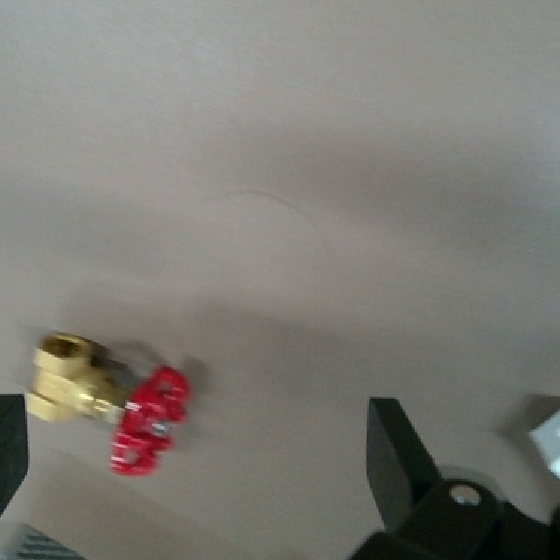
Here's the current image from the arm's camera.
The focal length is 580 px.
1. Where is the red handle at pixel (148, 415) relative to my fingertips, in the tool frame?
left: 2.6 cm / down: 3.3 cm / forward: 7.9 cm
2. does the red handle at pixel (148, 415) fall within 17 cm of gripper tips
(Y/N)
Y
